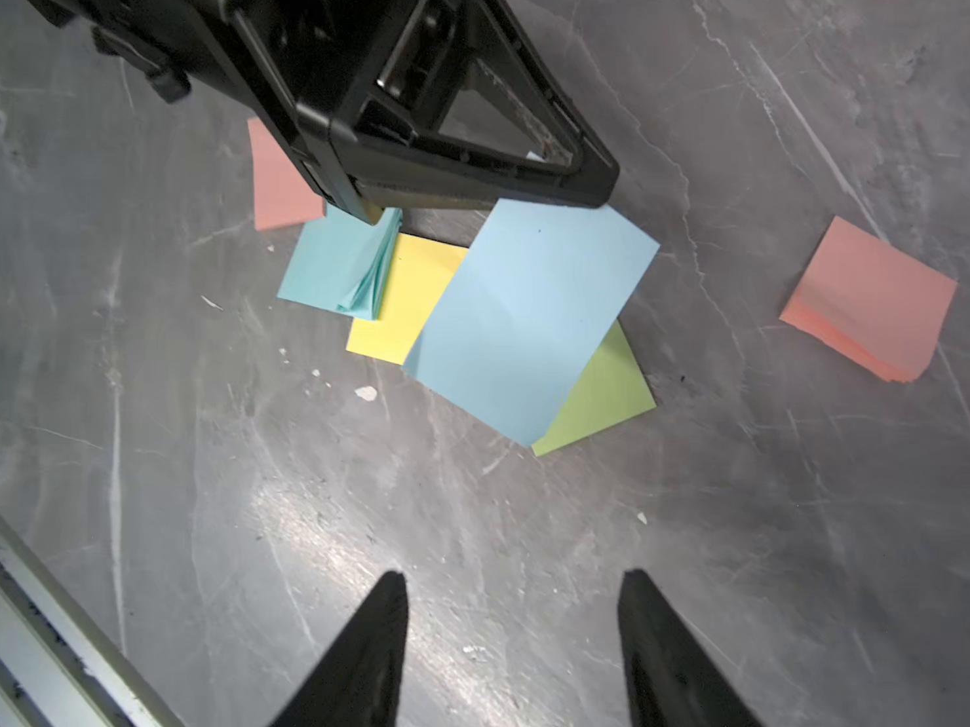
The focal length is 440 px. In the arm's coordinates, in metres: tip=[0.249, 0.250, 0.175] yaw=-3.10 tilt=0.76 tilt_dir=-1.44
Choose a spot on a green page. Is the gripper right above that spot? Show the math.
Green page: pixel (612, 397)
Where the gripper would land: (526, 528)
Gap right in the image ≈ 0.052 m
Gap up in the image ≈ 0.069 m
Image right, in the arm's axes = (cos(yaw), sin(yaw)) = (cos(-3.10), sin(-3.10)) = (-0.999, -0.042)
Image up, in the arm's axes = (-sin(yaw), cos(yaw)) = (0.042, -0.999)
Move = gap right * image right + gap up * image up = 0.052 * (-0.999, -0.042) + 0.069 * (0.042, -0.999) = (-0.049, -0.071) m
Goal = tip + move = (0.249, 0.250) + (-0.049, -0.071) = (0.200, 0.179) m
Distance to move = sqrt((-0.049)^2 + (-0.071)^2) = 0.086 m
Lined up (within 0.02 m)? 0.086 >= 0.02, so no
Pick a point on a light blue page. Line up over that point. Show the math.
Light blue page: pixel (551, 271)
Where the gripper would land: (526, 528)
Gap right in the image ≈ 0.013 m
Gap up in the image ≈ 0.083 m
Image right, in the arm's axes = (cos(yaw), sin(yaw)) = (cos(-3.10), sin(-3.10)) = (-0.999, -0.042)
Image up, in the arm's axes = (-sin(yaw), cos(yaw)) = (0.042, -0.999)
Move = gap right * image right + gap up * image up = 0.013 * (-0.999, -0.042) + 0.083 * (0.042, -0.999) = (-0.010, -0.083) m
Goal = tip + move = (0.249, 0.250) + (-0.010, -0.083) = (0.239, 0.167) m
Distance to move = sqrt((-0.010)^2 + (-0.083)^2) = 0.084 m
Lined up already (within 0.02 m)? 0.084 >= 0.02, so no
